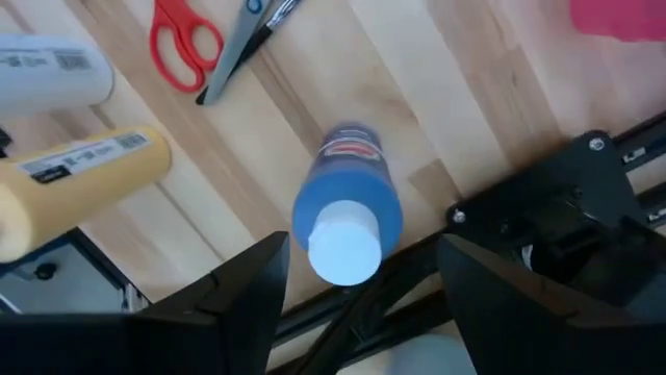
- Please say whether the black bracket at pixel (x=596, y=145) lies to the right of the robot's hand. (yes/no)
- Yes
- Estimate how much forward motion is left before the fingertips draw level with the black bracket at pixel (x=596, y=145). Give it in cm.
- 13.4 cm
